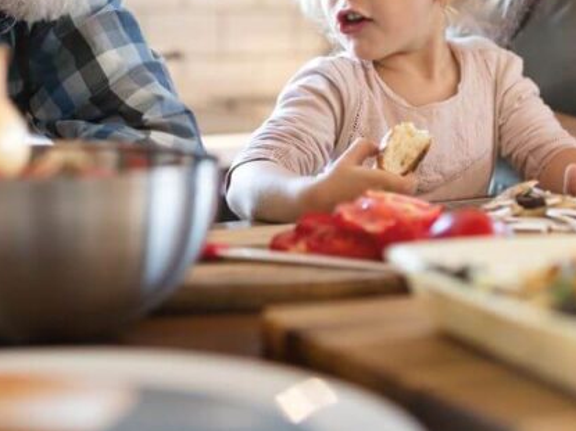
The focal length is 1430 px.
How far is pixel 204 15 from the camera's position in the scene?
373cm

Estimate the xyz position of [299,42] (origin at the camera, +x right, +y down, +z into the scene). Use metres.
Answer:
(0.03, -0.48, 3.95)

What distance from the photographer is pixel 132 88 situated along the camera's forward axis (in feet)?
5.82

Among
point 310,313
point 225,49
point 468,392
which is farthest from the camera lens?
point 225,49

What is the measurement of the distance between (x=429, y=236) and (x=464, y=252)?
0.23 m

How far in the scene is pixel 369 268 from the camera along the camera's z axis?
1.23 meters

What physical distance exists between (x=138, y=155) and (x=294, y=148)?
0.90m

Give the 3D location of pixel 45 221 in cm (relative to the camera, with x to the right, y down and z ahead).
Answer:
(-15, 0, 89)

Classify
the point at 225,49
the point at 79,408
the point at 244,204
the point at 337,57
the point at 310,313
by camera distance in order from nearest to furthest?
the point at 79,408 → the point at 310,313 → the point at 244,204 → the point at 337,57 → the point at 225,49

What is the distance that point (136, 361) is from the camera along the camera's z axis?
829mm

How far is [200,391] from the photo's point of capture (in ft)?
2.58

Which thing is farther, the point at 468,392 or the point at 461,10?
the point at 461,10

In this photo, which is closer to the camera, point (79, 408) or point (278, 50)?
point (79, 408)

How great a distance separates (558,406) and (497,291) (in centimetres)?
14

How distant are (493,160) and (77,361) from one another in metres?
1.43

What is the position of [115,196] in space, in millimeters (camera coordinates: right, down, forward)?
(-107, -12, 895)

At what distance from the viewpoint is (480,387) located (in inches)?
33.7

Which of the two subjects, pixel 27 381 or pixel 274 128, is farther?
pixel 274 128

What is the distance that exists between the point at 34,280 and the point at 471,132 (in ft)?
4.25

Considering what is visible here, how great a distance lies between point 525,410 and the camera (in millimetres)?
804

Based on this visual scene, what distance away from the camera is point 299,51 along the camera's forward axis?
395cm

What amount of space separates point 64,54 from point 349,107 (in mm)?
479

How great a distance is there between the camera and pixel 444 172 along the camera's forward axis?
6.85 feet
